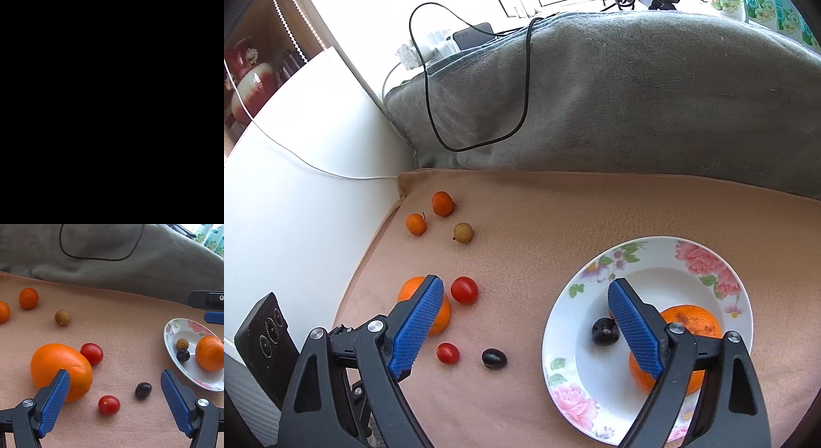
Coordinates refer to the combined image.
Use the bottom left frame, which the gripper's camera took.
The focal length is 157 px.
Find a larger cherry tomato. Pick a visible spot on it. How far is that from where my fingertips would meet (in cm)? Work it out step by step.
Where the fingertips would meet: at (115, 371), depth ≈ 13.1 cm
Larger cherry tomato: at (91, 353), depth ≈ 20.8 cm
Forward = object depth − fingertip depth = 20.8 − 13.1 = 7.7 cm
Right of the fingertips ≈ -3.2 cm
Down from the fingertips ≈ -0.3 cm
Straight-line distance = √(forward² + right² + down²) = √(7.7² + (-3.2)² + (-0.3)²) = 8.3 cm
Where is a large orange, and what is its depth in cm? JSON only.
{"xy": [56, 357], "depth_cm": 15.0}
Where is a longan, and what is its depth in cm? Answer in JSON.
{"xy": [62, 317], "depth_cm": 24.5}
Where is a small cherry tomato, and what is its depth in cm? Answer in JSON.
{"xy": [109, 404], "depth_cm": 15.9}
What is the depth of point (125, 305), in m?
0.35
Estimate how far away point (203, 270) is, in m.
0.34
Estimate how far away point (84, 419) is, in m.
0.16
